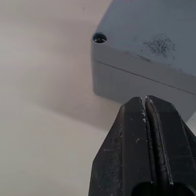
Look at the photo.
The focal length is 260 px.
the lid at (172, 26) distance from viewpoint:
14.0 centimeters
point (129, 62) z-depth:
13.7 centimeters
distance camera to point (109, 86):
16.5 centimeters
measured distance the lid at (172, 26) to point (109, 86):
5.4 centimeters
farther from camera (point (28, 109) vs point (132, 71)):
point (28, 109)
